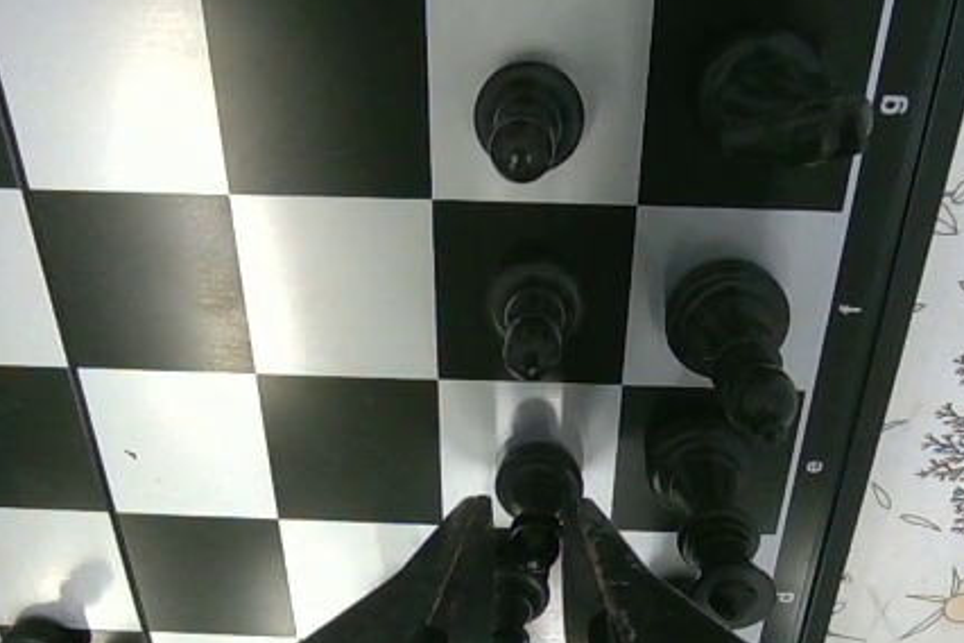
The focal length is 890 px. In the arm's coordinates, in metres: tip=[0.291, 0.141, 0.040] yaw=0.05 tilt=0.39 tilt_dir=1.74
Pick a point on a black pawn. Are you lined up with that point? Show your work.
Black pawn: at (530, 105)
Going straight down, the gripper lands at: (522, 511)
Offset right in the picture ≈ 0.001 m
Offset up in the picture ≈ 0.068 m
Picture right, in the arm's axes = (cos(yaw), sin(yaw)) = (cos(0.05), sin(0.05)) = (0.999, 0.050)
Picture up, in the arm's axes = (-sin(yaw), cos(yaw)) = (-0.050, 0.999)
Move = offset right × picture right + offset up × picture up = 0.001 × (0.999, 0.050) + 0.068 × (-0.050, 0.999) = (-0.002, 0.068) m
New position = tip + move = (0.291, 0.141) + (-0.002, 0.068) = (0.289, 0.209) m
Length of the move = √((-0.002)² + 0.068²) = 0.068 m
Lined up (within 0.02 m)? 0.068 ≥ 0.02, so no
